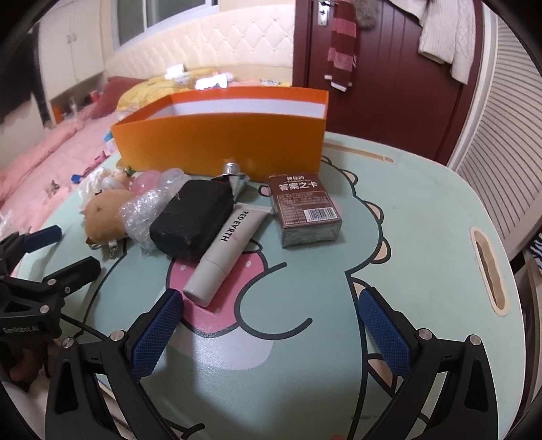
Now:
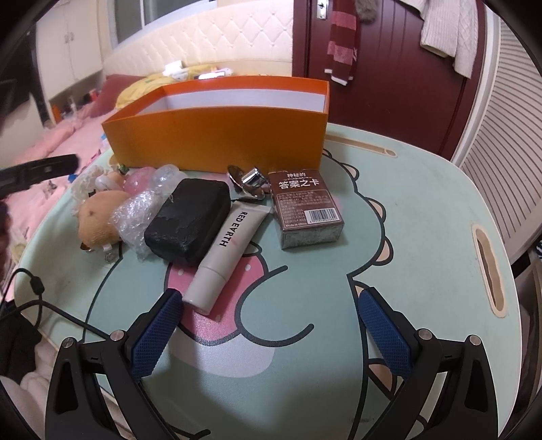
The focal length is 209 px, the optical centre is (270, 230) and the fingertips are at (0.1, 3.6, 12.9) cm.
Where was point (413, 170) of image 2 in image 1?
[410, 176]
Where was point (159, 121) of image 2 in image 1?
[166, 126]
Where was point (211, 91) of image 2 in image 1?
[216, 99]
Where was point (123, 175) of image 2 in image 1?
[129, 176]
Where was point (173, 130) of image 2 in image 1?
[179, 135]
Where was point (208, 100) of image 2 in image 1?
[213, 107]
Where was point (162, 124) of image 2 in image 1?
[168, 129]
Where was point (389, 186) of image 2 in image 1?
[387, 190]
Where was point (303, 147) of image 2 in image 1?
[302, 151]
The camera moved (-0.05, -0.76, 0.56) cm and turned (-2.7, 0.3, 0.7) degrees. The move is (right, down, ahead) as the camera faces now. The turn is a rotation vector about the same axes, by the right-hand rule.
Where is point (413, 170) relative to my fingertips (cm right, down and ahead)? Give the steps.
Match in image 1: (410, 176)
Lens distortion: too large to triangulate
Depth by eye ≈ 19.8 cm
Right of the camera ≈ 17.0 cm
Down from the camera ≈ -7.2 cm
From the fingertips = (right, down, depth) − fingertips = (17.0, -7.2, 19.8) − (0.1, 3.6, 12.9) = (16.9, -10.8, 6.9) cm
Between the fingers? no
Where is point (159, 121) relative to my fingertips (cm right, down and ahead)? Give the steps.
Match in image 1: (166, 126)
Lens distortion: too large to triangulate
Depth by eye ≈ 14.1 cm
Right of the camera ≈ -9.4 cm
Down from the camera ≈ -9.3 cm
From the fingertips = (right, down, depth) − fingertips = (-9.4, -9.3, 14.1) − (0.1, 3.6, 12.9) = (-9.5, -12.9, 1.2) cm
Between the fingers? no
